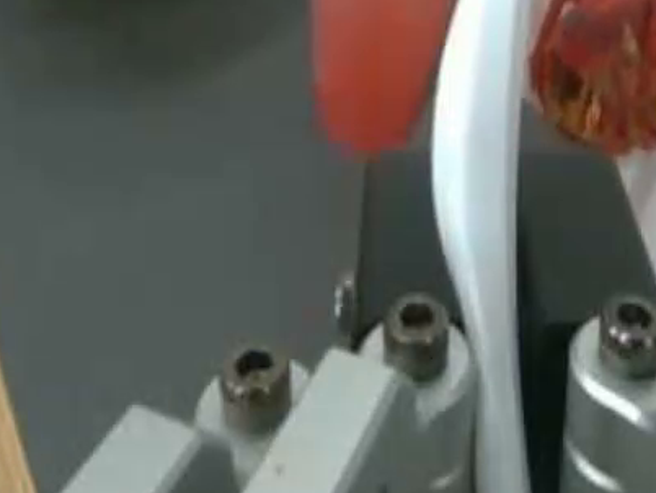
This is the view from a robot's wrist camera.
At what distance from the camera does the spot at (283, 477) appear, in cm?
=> 7.5 centimetres
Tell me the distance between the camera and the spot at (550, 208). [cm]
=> 11.1 centimetres
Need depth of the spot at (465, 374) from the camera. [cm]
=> 9.4 centimetres
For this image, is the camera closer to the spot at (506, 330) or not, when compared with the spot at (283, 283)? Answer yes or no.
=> Yes
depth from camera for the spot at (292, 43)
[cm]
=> 41.9 centimetres
